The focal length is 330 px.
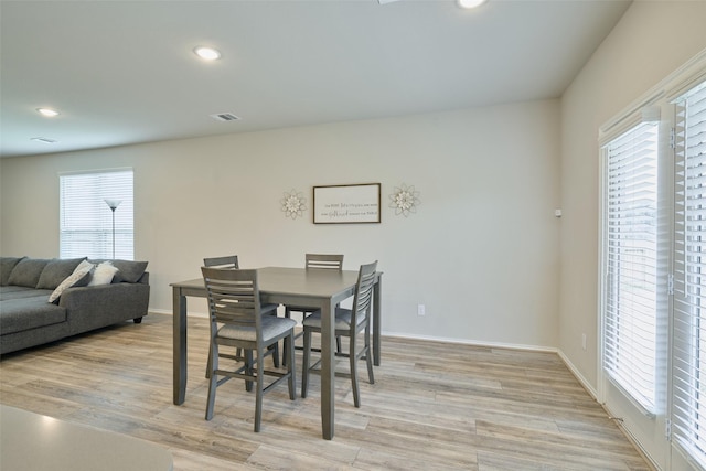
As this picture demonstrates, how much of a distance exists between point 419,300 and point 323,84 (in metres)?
2.52

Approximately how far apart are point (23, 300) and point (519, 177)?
5621 millimetres

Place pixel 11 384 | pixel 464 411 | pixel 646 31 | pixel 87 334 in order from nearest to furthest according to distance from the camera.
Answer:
pixel 646 31 → pixel 464 411 → pixel 11 384 → pixel 87 334

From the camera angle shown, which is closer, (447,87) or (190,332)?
(447,87)

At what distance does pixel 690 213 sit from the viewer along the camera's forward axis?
150 cm

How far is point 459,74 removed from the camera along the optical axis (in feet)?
9.30

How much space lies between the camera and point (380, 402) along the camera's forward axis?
242 centimetres

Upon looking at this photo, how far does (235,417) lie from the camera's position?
2.22m

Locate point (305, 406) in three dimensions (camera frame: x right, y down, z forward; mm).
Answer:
(-347, 1237, 2363)

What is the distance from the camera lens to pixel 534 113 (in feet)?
11.2

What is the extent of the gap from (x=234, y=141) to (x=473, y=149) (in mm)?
3150

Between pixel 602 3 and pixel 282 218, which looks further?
pixel 282 218

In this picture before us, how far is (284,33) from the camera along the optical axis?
7.41 ft

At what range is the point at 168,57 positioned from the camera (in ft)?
8.40

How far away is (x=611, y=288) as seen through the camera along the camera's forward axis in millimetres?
2230

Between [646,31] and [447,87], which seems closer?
[646,31]

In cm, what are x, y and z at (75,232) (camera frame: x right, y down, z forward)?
(-460, -5, 542)

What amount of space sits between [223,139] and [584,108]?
420cm

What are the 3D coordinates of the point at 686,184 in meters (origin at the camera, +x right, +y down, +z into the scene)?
(1.56, -0.24, 1.52)

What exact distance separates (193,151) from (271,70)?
2.57m

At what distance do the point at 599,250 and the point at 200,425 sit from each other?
301 cm

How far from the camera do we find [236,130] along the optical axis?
14.5ft

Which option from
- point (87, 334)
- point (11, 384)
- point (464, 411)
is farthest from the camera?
point (87, 334)
